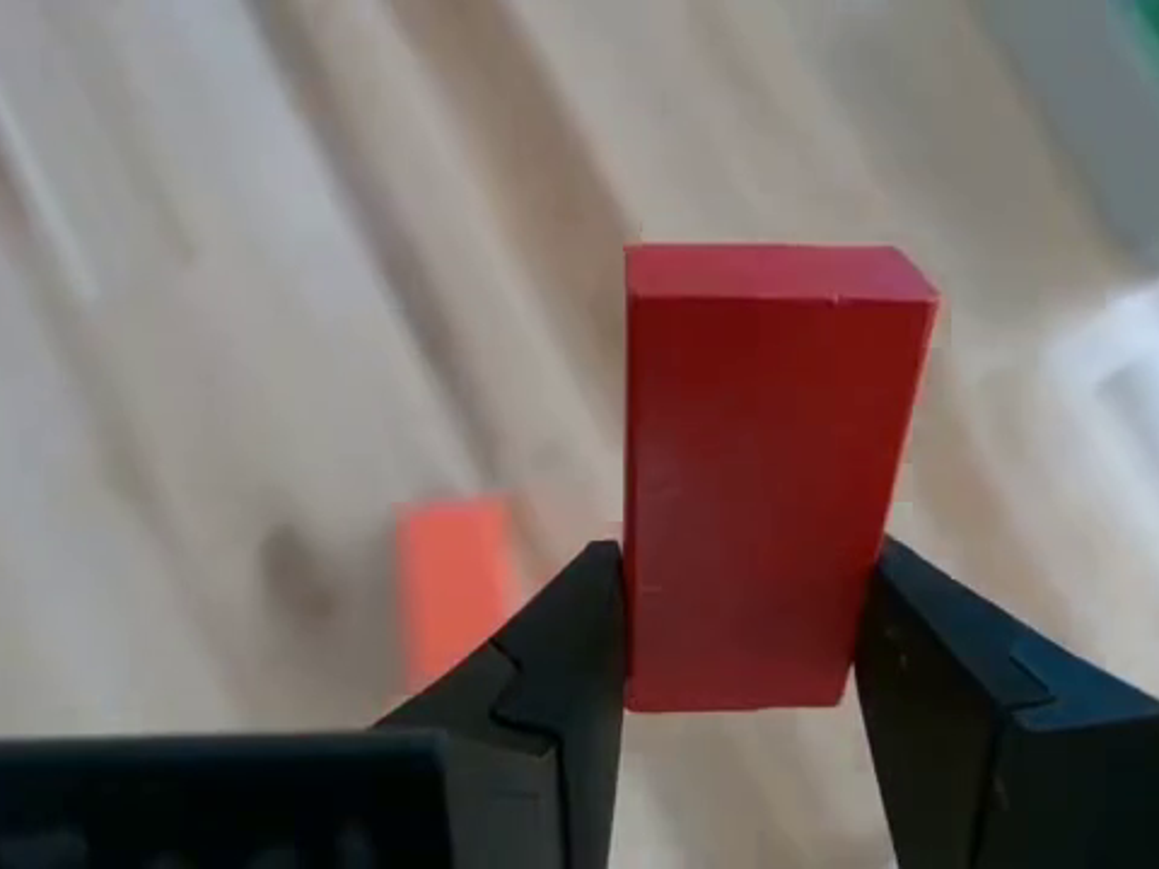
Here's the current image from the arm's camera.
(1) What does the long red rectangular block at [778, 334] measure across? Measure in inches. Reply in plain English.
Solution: 1.2 in
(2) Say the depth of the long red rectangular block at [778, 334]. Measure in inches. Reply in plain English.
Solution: About 3.1 in from the camera.
